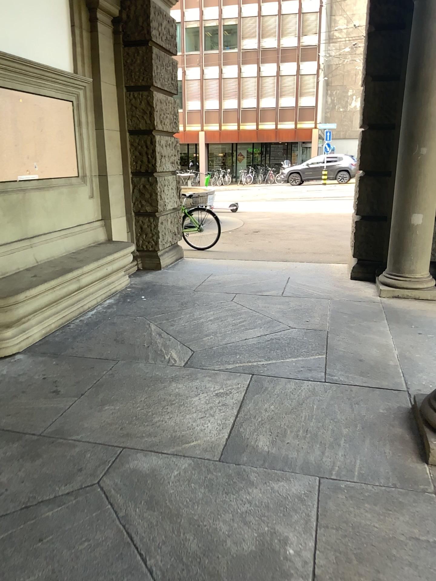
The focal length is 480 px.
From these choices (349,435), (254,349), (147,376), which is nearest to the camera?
(349,435)

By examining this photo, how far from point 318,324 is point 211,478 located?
226 cm

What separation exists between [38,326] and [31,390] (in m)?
0.95

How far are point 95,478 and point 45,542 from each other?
39cm

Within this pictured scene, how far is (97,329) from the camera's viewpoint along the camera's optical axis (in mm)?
4133

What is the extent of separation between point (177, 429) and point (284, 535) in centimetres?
90

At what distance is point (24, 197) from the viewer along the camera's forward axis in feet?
14.1

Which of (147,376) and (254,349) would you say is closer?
(147,376)

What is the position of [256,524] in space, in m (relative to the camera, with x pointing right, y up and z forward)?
(0.16, -0.97, 1.96)

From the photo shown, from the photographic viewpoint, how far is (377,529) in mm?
1941

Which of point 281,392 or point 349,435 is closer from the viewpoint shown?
point 349,435

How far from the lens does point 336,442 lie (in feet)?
8.25

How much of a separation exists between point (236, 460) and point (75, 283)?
2588 millimetres

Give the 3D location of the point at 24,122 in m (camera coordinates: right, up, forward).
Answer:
(-1.69, 1.43, 4.27)

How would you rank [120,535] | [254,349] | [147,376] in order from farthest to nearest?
1. [254,349]
2. [147,376]
3. [120,535]

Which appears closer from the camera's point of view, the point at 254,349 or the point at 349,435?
the point at 349,435

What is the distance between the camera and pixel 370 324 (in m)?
4.25

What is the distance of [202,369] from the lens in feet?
11.0

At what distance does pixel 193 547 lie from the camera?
184cm

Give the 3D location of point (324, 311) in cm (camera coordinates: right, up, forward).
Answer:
(102, -25, 458)

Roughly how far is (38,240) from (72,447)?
2499 millimetres

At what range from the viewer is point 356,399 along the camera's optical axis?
296 cm

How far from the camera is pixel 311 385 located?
3137mm
